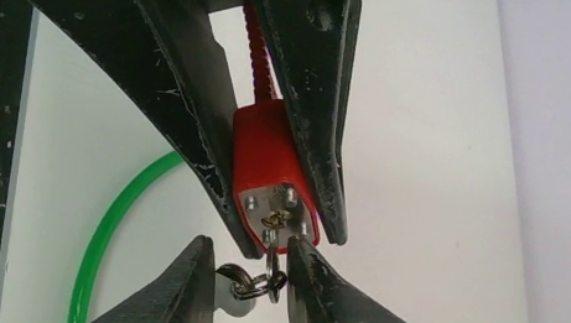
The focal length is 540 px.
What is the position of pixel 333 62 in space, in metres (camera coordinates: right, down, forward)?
(0.010, -0.021, 0.117)

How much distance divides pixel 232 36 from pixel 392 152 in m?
0.232

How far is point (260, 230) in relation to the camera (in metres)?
0.144

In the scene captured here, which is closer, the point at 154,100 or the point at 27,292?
the point at 154,100

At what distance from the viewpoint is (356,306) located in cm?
9.3

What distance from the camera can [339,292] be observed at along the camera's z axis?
9.9cm

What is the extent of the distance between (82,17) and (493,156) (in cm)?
75.6

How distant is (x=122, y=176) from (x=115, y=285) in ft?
0.253

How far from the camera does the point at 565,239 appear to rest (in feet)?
2.477

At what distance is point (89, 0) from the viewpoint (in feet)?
0.323

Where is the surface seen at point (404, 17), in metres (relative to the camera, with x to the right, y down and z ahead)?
(0.148, -0.180, 0.687)

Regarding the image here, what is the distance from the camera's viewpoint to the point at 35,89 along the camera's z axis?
0.347 metres

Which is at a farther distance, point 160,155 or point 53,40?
point 160,155

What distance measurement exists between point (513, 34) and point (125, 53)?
872 mm

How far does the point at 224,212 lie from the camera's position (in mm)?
147

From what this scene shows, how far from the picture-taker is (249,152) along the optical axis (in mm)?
138

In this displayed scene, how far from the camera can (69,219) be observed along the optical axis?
0.344m

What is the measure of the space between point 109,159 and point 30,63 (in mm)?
82

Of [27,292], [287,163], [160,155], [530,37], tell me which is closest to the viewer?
[287,163]

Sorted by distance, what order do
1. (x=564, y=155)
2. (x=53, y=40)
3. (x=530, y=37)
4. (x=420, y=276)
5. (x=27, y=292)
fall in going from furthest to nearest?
(x=530, y=37), (x=564, y=155), (x=420, y=276), (x=53, y=40), (x=27, y=292)

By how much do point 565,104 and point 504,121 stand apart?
8.3 centimetres

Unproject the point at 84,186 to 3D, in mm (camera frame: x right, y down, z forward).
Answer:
(-137, 17, 356)

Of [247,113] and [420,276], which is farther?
[420,276]
